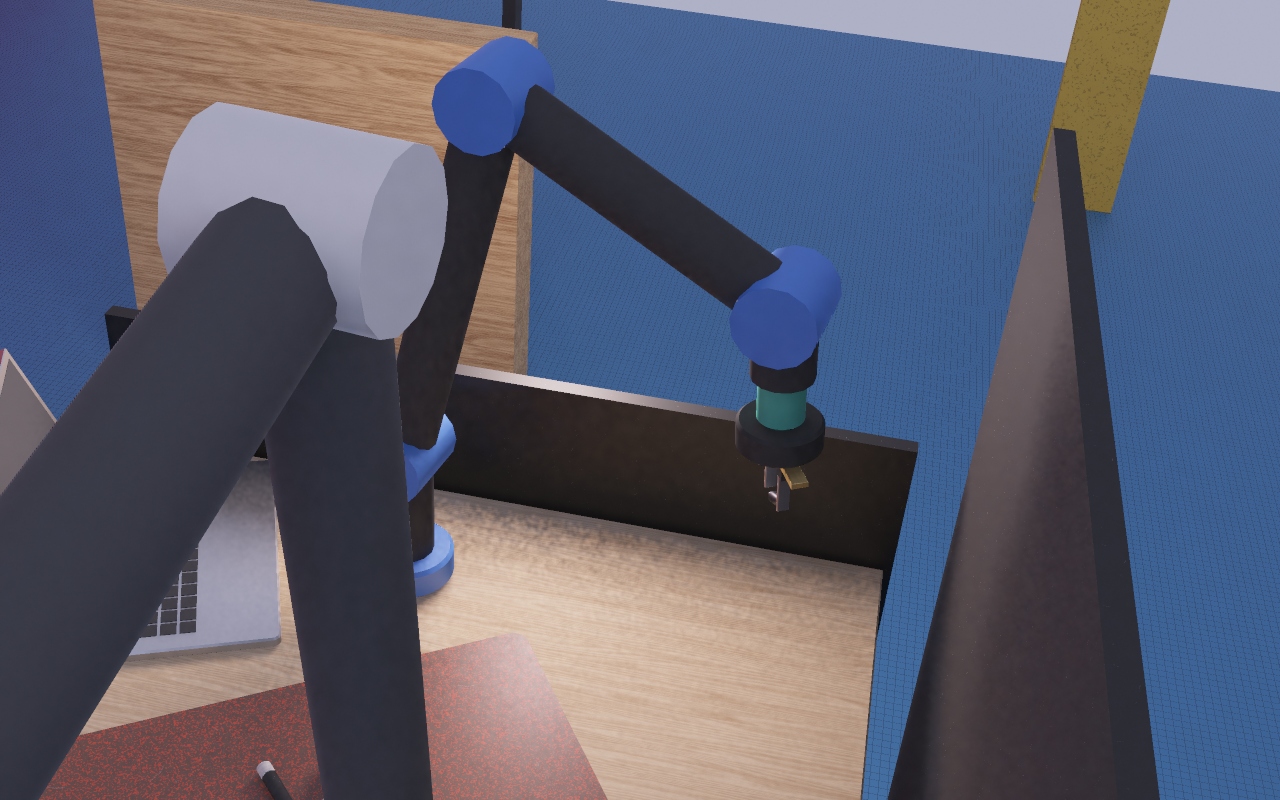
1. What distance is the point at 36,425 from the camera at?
157 cm
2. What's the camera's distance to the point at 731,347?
354 cm
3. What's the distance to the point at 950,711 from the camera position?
138 cm
